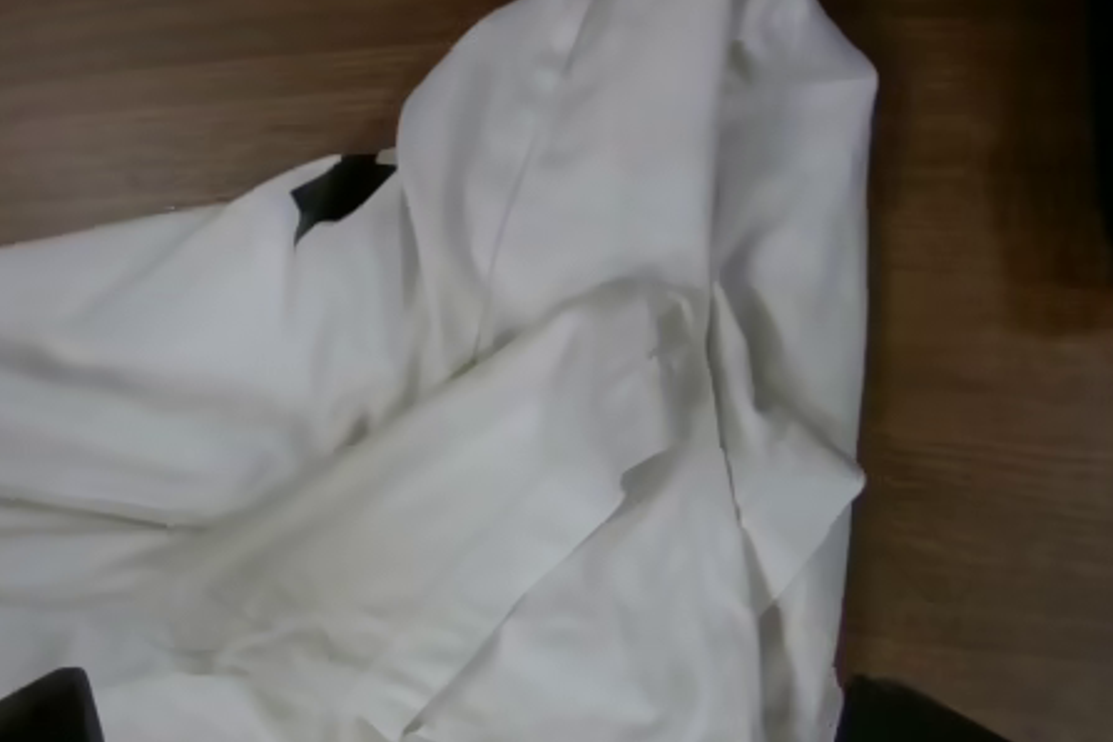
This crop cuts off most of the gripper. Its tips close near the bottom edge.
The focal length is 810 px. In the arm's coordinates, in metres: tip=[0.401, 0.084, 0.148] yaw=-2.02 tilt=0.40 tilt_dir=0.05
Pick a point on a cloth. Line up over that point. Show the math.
Cloth: pixel (521, 469)
Spot straight below the gripper: (582, 501)
Gap right in the image ~ -0.018 m
Gap up in the image ~ 0.008 m
Image right, in the arm's axes = (cos(yaw), sin(yaw)) = (cos(-2.02), sin(-2.02)) = (-0.434, -0.901)
Image up, in the arm's axes = (-sin(yaw), cos(yaw)) = (0.901, -0.434)
Move = gap right * image right + gap up * image up = -0.018 * (-0.434, -0.901) + 0.008 * (0.901, -0.434) = (0.015, 0.013) m
Goal = tip + move = (0.401, 0.084) + (0.015, 0.013) = (0.416, 0.097) m
Distance to move = sqrt(0.015**2 + 0.013**2) = 0.01985 m
Lined up before the move (within 0.02 m)? 0.01985 < 0.02, so yes
